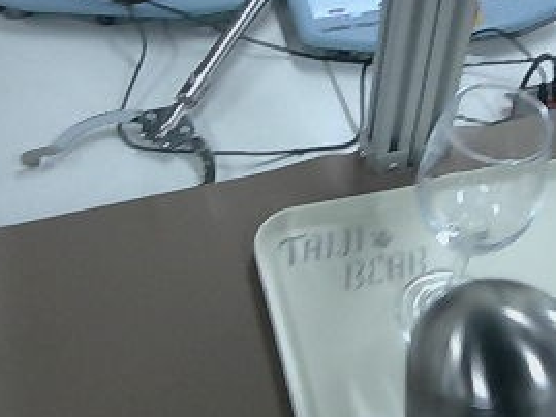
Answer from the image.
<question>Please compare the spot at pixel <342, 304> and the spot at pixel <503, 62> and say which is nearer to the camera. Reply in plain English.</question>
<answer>In this photo, of the spot at pixel <342, 304> and the spot at pixel <503, 62>, the one closer to the camera is the spot at pixel <342, 304>.</answer>
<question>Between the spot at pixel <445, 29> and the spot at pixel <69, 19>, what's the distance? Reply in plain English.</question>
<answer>Taking depth into account, the spot at pixel <445, 29> and the spot at pixel <69, 19> are 0.375 m apart.</answer>
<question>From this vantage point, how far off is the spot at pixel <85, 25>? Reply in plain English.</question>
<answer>The estimated depth of the spot at pixel <85, 25> from the camera is 0.836 m.</answer>
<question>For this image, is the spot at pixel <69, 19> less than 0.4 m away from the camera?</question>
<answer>No.</answer>
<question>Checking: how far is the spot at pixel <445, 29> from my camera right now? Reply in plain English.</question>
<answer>The distance between the camera and the spot at pixel <445, 29> comes out to 0.605 m.</answer>
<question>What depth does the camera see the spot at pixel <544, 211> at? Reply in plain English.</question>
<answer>The estimated depth of the spot at pixel <544, 211> from the camera is 0.650 m.</answer>
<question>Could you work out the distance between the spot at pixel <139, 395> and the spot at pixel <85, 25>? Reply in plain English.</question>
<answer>Measured in 3D, the distance from the spot at pixel <139, 395> to the spot at pixel <85, 25> is 0.363 m.</answer>
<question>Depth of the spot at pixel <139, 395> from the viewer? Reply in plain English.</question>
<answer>The camera sees the spot at pixel <139, 395> at a depth of 0.603 m.</answer>
